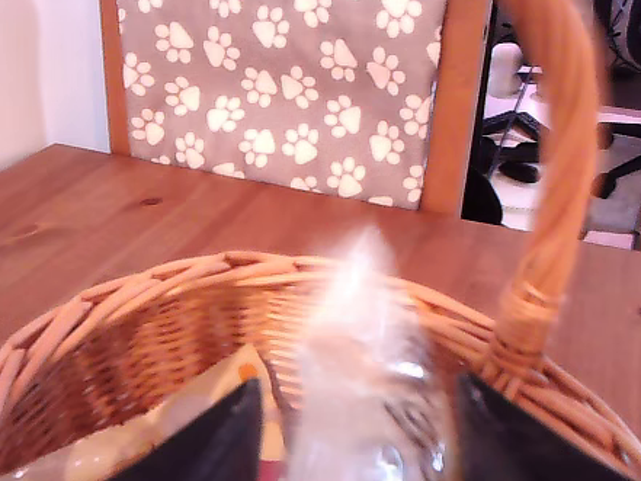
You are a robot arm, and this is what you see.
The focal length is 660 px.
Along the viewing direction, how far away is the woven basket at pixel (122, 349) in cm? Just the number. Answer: 24.1
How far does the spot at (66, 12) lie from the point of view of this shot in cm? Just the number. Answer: 61.0
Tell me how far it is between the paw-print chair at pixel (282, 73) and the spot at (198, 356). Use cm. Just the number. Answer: 31.8
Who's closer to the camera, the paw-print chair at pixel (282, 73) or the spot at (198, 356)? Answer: spot at (198, 356)
